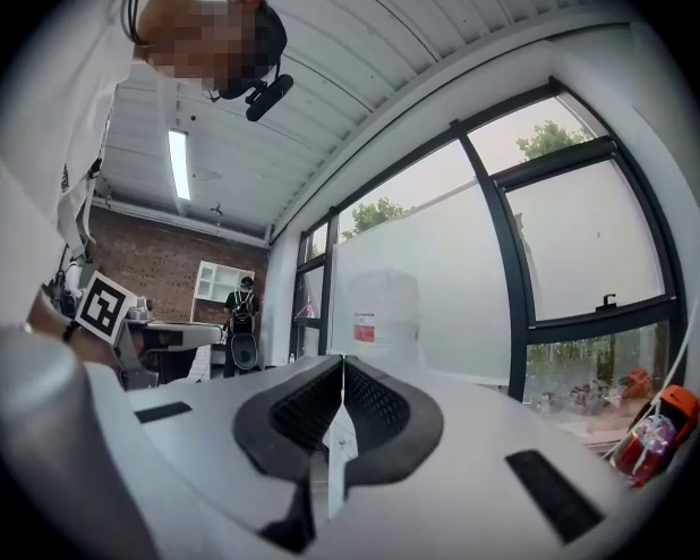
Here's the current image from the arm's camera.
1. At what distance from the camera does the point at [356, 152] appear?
The camera is 1.421 m from the point at [356, 152].
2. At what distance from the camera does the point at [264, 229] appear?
The camera is 3.251 m from the point at [264, 229].
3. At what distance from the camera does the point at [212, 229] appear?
The camera is 2.495 m from the point at [212, 229].
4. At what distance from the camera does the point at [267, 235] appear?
The camera is 3.078 m from the point at [267, 235].
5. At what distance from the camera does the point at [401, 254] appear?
The camera is 1.294 m from the point at [401, 254].
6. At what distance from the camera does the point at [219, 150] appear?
The camera is 1.384 m from the point at [219, 150].
